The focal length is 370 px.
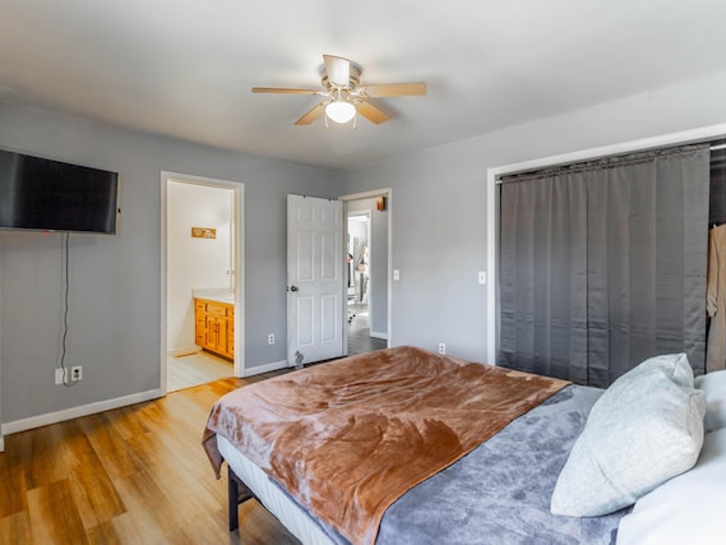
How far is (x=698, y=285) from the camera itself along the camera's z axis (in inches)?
97.1

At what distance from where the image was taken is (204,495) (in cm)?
208

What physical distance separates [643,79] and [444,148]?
1671 millimetres

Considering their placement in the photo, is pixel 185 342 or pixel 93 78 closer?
pixel 93 78

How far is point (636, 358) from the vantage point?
107 inches

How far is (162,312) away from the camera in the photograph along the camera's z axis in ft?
11.6

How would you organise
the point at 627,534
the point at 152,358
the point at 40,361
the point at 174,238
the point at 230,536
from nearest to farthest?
the point at 627,534 → the point at 230,536 → the point at 40,361 → the point at 152,358 → the point at 174,238

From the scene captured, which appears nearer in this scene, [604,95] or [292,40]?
[292,40]

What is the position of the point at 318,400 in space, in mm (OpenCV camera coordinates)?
(-213, 607, 1775)

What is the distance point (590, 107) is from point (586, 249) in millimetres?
1083

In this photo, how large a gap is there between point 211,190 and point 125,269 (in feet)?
7.95

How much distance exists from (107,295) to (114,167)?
1112 millimetres

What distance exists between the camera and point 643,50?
211 cm

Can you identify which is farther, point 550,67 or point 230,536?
point 550,67

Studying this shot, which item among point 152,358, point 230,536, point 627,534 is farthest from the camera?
point 152,358

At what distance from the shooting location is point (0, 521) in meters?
1.84

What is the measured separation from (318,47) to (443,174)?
6.81 ft

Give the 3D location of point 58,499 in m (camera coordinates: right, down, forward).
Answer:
(-1.66, 1.24, 2.01)

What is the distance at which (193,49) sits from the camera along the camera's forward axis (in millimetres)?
2053

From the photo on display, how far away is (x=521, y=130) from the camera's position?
129 inches

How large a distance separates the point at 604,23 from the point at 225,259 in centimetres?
518

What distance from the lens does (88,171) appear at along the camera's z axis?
281cm

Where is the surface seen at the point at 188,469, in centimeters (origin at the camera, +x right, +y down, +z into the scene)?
(-110, 124, 234)
